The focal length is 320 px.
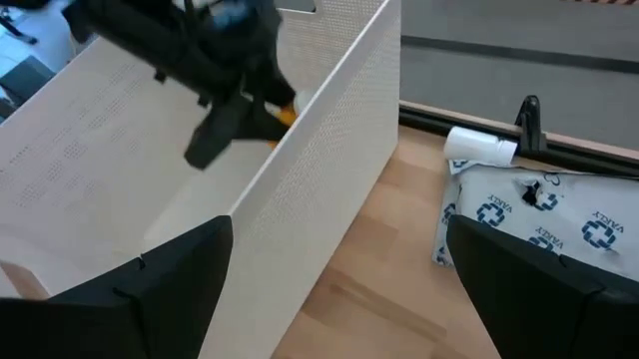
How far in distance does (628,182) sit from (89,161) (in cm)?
55.7

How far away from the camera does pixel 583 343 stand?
0.198 feet

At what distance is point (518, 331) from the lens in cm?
7.6

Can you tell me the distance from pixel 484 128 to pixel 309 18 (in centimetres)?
24.2

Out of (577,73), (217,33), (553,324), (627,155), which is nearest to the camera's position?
(553,324)

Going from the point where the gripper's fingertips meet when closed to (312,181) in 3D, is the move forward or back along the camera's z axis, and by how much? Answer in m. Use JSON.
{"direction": "forward", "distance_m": 0.148}

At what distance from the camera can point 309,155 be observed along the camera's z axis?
0.236 meters

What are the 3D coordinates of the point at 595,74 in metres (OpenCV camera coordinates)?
(1.159, -0.445, 1.341)

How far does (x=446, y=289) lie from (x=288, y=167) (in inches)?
8.72

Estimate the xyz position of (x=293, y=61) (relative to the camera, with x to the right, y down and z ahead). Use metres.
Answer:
(-0.031, -0.147, 0.398)

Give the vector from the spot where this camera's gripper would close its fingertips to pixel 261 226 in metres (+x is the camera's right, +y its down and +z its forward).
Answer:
(-0.050, 0.013, 0.111)

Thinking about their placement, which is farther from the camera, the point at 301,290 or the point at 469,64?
the point at 469,64

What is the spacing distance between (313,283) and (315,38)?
268 millimetres

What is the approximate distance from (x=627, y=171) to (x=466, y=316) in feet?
0.715

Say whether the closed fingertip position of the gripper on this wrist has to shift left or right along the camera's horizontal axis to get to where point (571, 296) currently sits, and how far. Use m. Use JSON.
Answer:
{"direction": "right", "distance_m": 0.039}

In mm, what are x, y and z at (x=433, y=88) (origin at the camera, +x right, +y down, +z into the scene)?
(554, -445, 1553)

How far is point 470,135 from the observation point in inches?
14.38

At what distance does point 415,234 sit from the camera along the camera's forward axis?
0.367 meters

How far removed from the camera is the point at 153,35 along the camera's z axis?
24.9cm

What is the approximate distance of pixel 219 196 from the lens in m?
0.459

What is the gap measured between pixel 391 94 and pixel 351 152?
83 millimetres

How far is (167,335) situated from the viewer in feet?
0.219

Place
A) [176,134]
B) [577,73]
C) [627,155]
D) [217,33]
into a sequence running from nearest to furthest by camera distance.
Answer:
[217,33] → [627,155] → [176,134] → [577,73]

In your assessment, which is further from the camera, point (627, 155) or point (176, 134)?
point (176, 134)

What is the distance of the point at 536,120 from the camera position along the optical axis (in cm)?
35.6

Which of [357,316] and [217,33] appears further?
[357,316]

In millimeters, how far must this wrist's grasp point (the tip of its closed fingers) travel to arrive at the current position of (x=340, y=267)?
277
